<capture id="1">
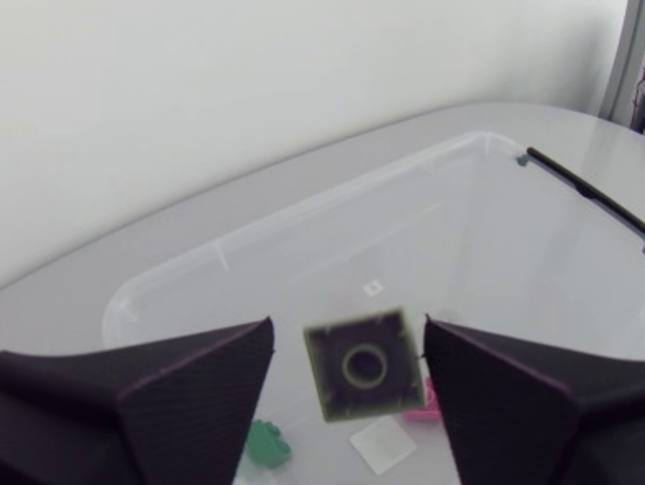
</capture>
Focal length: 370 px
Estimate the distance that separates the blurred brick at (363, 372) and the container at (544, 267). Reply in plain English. Straight-line distance, the blurred brick at (363, 372) to the container at (544, 267): 8.5 inches.
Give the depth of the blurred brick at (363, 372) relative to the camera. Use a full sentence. Judging by eye, the blurred brick at (363, 372) is 3.6 inches from the camera.
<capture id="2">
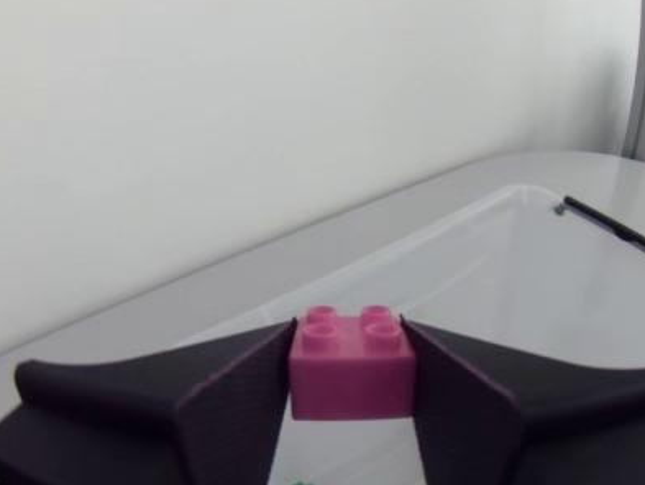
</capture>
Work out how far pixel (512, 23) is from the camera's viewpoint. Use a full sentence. Pixel (512, 23) has a depth from the camera of 22.6 inches.
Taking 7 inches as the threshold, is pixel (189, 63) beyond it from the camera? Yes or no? yes
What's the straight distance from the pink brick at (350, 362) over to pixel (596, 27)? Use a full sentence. The pink brick at (350, 362) and pixel (596, 27) sit about 46.8 inches from each other.
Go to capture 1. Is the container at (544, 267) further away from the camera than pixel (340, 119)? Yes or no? no
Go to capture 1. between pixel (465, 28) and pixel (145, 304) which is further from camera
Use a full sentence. Of pixel (465, 28) and pixel (145, 304), the more distant from the viewpoint is pixel (465, 28).
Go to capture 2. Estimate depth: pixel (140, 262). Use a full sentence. The scene depth at pixel (140, 262) is 18.4 inches.
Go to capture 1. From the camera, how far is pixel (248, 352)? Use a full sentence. The image puts pixel (248, 352) at a depth of 3.4 inches.
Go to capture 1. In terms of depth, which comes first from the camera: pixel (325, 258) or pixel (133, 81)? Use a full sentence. The nearer to the camera, of pixel (325, 258) and pixel (133, 81), is pixel (325, 258).
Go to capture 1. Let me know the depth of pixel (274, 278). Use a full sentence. The range from the camera to pixel (274, 278) is 8.2 inches.
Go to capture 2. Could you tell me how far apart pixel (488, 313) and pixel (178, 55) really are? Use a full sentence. The real-world distance between pixel (488, 313) and pixel (178, 55) is approximately 16.5 inches.
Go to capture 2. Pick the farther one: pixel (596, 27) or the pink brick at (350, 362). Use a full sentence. Out of pixel (596, 27) and the pink brick at (350, 362), the one further from the camera is pixel (596, 27).
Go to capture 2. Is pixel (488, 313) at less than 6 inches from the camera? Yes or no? no
